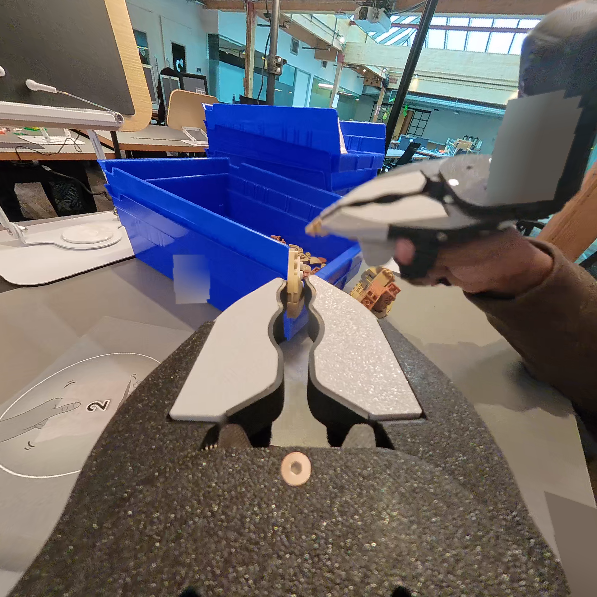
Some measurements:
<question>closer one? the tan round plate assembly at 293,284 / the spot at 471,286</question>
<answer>tan round plate assembly at 293,284</answer>
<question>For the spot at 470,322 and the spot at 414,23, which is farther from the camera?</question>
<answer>spot at 414,23</answer>
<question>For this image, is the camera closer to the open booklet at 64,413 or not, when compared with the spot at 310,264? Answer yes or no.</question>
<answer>Yes</answer>
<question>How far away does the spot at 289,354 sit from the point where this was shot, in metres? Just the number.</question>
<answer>0.280</answer>
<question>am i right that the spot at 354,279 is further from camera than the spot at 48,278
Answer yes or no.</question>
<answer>Yes</answer>
